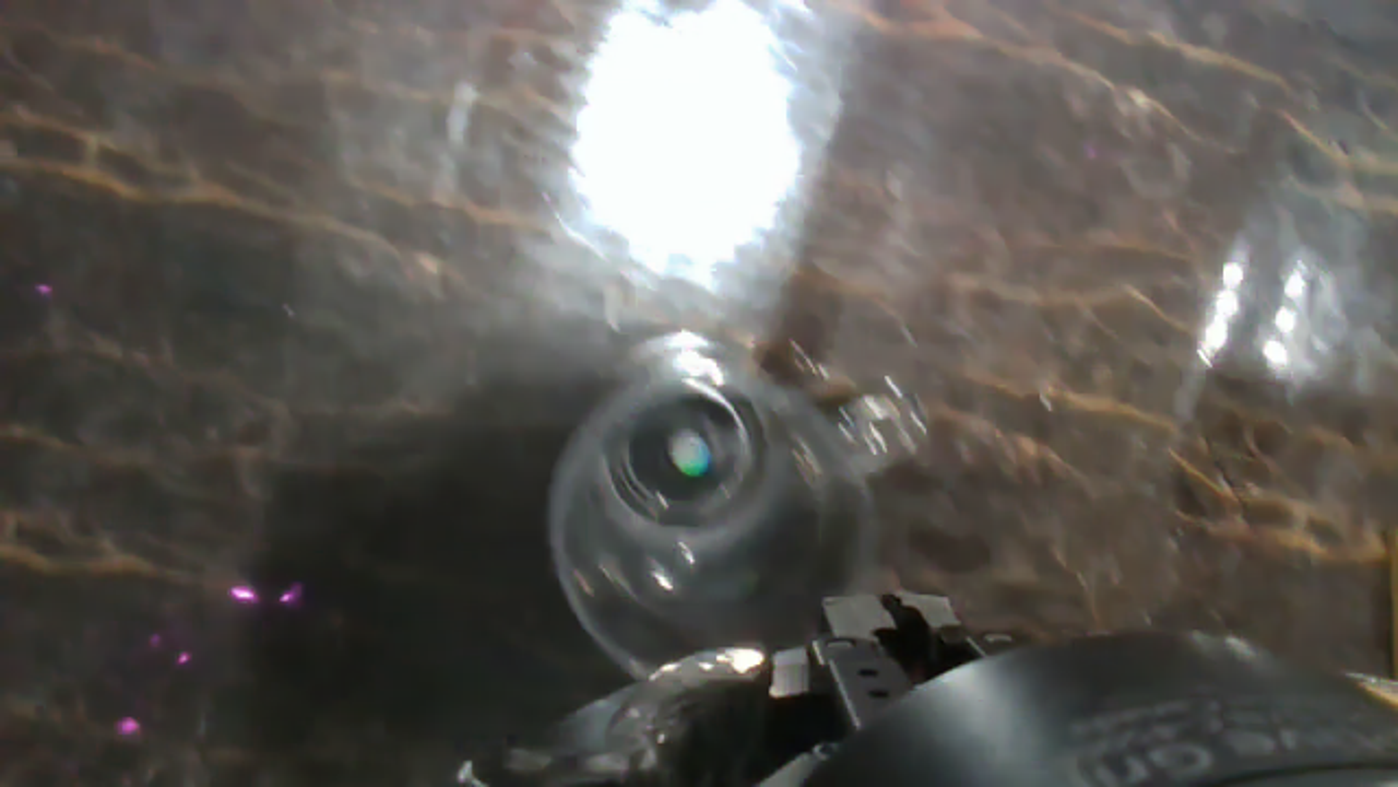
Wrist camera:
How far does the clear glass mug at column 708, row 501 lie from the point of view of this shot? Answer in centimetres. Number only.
41
